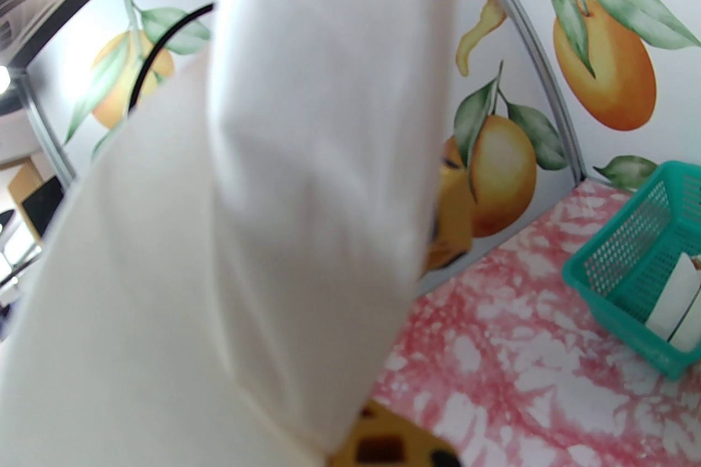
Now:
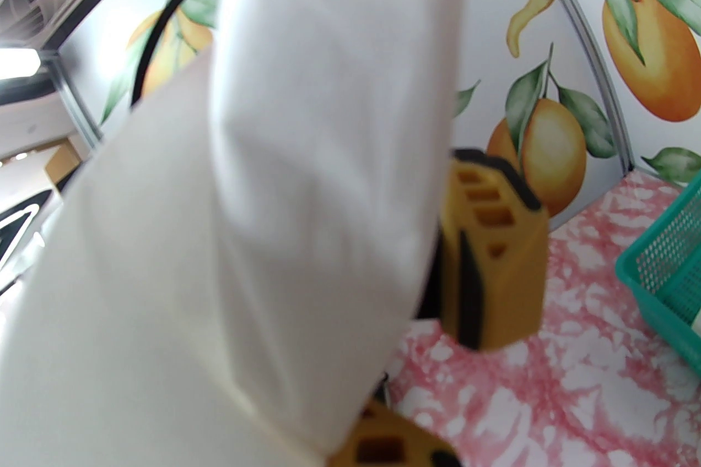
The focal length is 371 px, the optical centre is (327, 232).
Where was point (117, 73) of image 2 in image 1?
[81, 94]
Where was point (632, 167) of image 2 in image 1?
[584, 177]
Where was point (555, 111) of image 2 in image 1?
[504, 127]
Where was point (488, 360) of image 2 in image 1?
[442, 367]
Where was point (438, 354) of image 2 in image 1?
[392, 364]
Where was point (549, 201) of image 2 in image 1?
[498, 214]
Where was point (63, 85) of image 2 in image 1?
[30, 103]
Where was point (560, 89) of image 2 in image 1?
[509, 105]
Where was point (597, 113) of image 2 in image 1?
[547, 126]
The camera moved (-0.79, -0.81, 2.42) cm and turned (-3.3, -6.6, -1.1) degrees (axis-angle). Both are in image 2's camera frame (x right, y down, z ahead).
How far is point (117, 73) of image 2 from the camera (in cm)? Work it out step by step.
Same point in image 1: (81, 94)
Lens distortion: too large to triangulate
Estimated depth ≈ 60.6 cm
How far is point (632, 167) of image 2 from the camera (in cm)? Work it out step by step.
Same point in image 1: (584, 177)
Lens distortion: too large to triangulate
Estimated depth ≈ 62.6 cm
